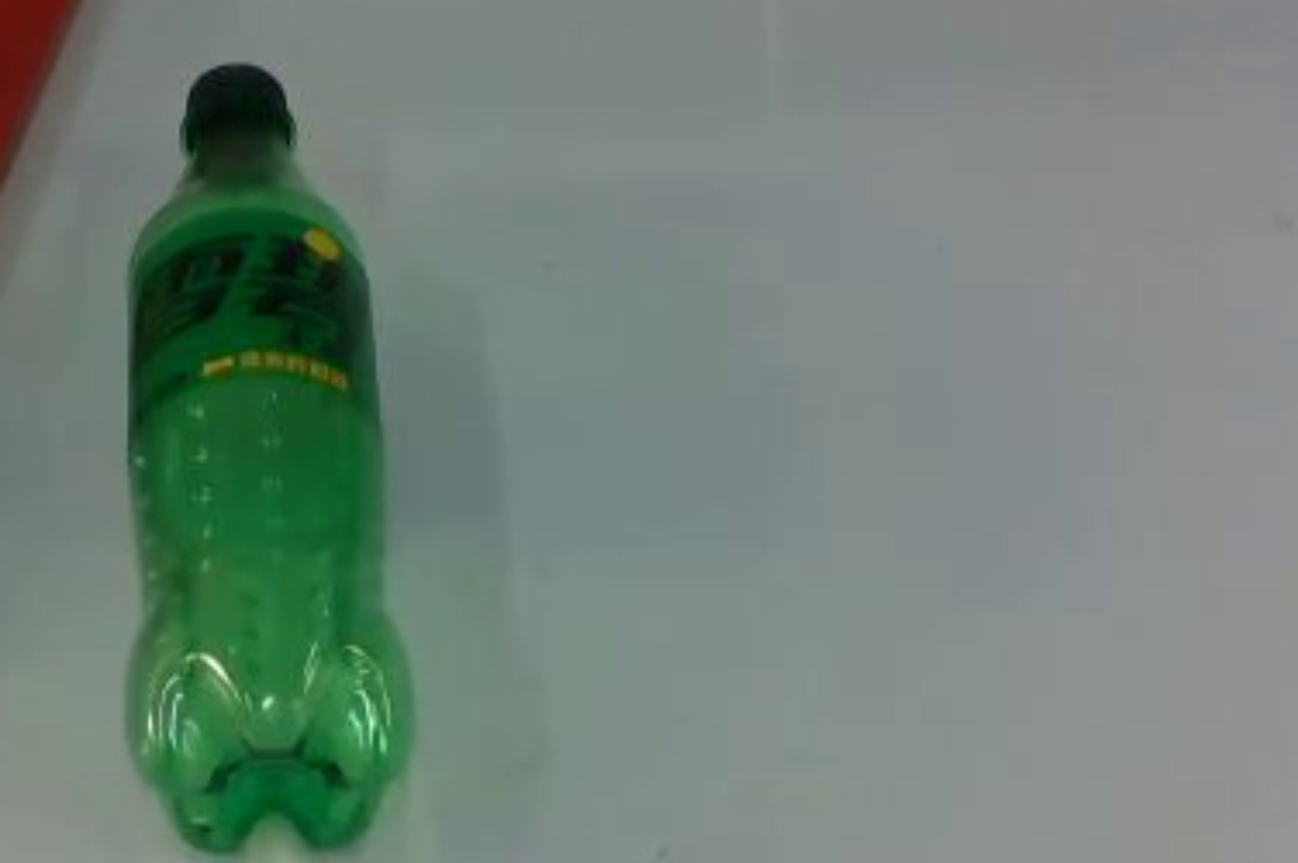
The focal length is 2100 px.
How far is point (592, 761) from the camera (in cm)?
47.8
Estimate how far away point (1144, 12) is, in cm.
65.9
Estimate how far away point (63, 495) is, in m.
0.54
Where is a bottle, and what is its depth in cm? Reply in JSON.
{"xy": [267, 681], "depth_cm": 44.0}
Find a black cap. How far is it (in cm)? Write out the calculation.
Pixel: (239, 94)
Opposite edges: (189, 111), (286, 104)
Size in the image = sqrt((286 - 189)^2 + (111 - 104)^2) = 97 px
Real size: about 2.6 cm
Distance from the camera = focal length * real size / size in the image = 2100 * 2.6 / 97 = 56.3 cm
